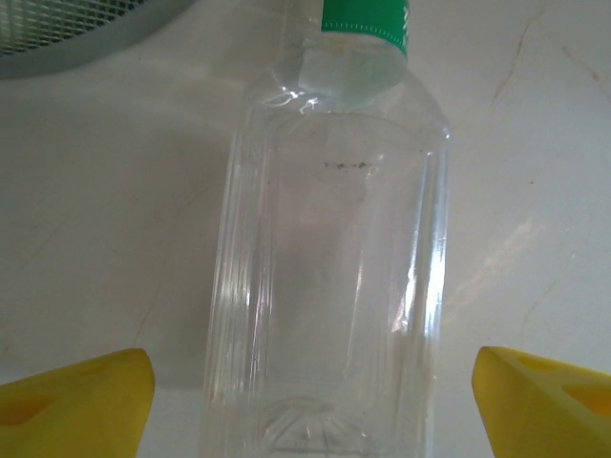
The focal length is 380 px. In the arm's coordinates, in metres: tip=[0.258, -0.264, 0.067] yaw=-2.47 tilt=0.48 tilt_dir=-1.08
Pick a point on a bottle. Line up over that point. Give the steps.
Bottle: at (284, 264)
Where the gripper would land: (300, 327)
Error right in the image ~ -0.005 m
Error up in the image ~ 0.022 m
Image right, in the arm's axes = (cos(yaw), sin(yaw)) = (cos(-2.47), sin(-2.47)) = (-0.783, -0.622)
Image up, in the arm's axes = (-sin(yaw), cos(yaw)) = (0.622, -0.783)
Move = error right * image right + error up * image up = -0.005 * (-0.783, -0.622) + 0.022 * (0.622, -0.783) = (0.018, -0.014) m
Goal = tip + move = (0.258, -0.264) + (0.018, -0.014) = (0.276, -0.278) m
Length of the move = sqrt(0.018**2 + (-0.014)**2) = 0.023 m
Lined up already (within 0.02 m)? 0.023 >= 0.02, so no
